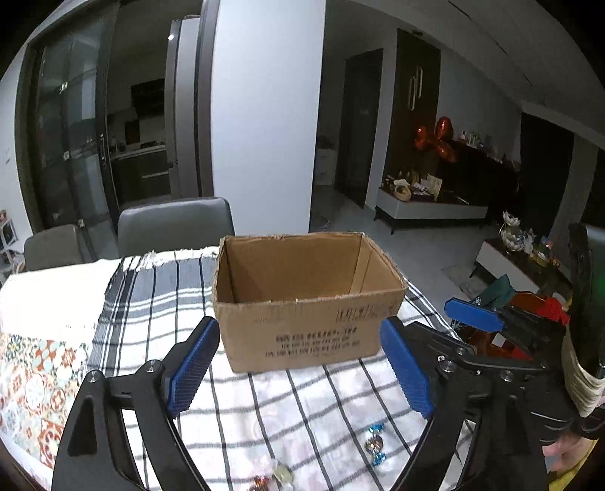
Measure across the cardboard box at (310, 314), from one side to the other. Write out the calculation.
True span: about 20.0 cm
Edge pixels: (307, 234), (312, 365)
Apparent span = sqrt((312 - 307)^2 + (365 - 234)^2) = 131 px
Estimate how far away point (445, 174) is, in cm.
232.5
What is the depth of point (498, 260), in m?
1.38
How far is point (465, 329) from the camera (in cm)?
49.0
